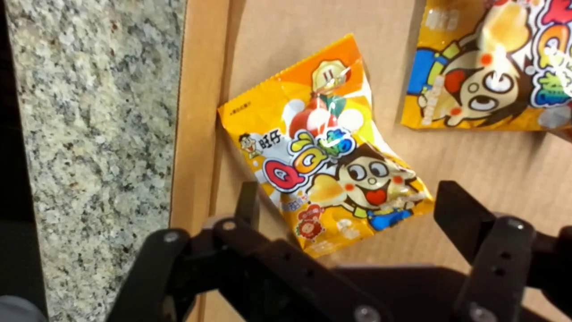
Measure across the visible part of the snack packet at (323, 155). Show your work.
Real span ≈ 11.5 cm
Endpoints: (282, 71), (364, 238)
Span in the image = √((364 - 282)² + (238 - 71)²) = 186 px
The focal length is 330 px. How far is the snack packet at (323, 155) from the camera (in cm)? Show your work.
Depth = focal length · real span / span in the image = 330 · 11.5 / 186 = 20.4 cm
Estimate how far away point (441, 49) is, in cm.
17.0
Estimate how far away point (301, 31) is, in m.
0.182
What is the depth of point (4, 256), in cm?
148.2
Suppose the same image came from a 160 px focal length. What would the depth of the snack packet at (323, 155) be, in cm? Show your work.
Depth = focal length · real span / span in the image = 160 · 11.5 / 186 = 9.9 cm
